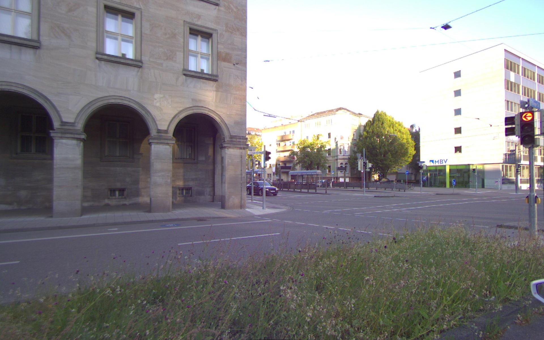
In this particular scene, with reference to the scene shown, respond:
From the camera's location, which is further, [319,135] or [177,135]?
[319,135]

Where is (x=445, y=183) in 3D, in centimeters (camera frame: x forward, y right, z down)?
(4811, 2951, 185)

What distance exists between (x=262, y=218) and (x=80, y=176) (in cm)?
812

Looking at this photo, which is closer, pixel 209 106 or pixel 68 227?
pixel 68 227

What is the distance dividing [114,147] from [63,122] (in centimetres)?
421

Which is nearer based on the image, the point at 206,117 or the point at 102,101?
the point at 102,101

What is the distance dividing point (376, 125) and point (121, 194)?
51243 millimetres

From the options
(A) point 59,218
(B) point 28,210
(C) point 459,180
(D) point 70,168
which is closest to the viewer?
(A) point 59,218

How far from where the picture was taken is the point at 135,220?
11020mm

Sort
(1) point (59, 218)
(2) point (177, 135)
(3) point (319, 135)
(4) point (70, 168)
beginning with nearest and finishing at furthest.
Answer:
(1) point (59, 218) → (4) point (70, 168) → (2) point (177, 135) → (3) point (319, 135)

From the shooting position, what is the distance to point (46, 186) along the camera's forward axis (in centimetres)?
1373

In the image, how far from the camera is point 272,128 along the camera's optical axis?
79256 millimetres

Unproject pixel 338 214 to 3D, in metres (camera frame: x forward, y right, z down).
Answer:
(12.65, 2.91, 1.86)

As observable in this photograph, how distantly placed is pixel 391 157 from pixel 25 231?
2222 inches

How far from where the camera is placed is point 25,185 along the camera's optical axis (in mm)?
13332

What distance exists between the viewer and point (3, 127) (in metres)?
13.0

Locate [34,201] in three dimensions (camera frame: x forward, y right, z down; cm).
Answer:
(1346, -1158, 134)

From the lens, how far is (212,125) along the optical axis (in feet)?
58.7

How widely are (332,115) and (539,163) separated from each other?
41.5 meters

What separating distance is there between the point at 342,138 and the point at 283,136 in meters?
17.7

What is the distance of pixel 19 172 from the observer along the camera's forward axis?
1323 cm

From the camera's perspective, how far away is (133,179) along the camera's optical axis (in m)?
15.6

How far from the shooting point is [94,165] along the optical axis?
14746 millimetres
